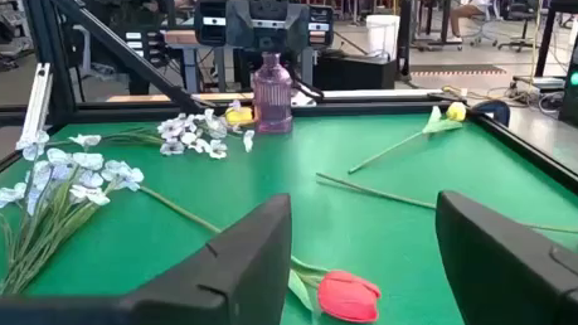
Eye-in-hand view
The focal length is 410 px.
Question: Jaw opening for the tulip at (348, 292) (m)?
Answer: 0.032 m

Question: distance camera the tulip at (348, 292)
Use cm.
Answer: 29.8 cm

